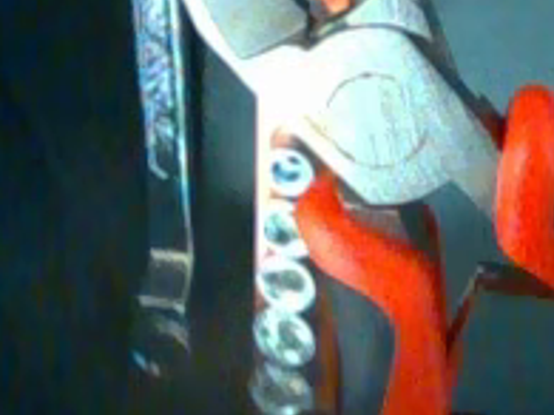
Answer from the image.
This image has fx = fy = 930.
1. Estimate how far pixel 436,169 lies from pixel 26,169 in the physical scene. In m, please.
About 0.135m
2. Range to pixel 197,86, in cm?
About 18.4cm
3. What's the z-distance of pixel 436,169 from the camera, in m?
About 0.081m
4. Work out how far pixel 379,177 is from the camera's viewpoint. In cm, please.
About 8.2cm
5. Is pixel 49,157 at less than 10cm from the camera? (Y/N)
N
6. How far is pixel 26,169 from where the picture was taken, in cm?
About 19.9cm
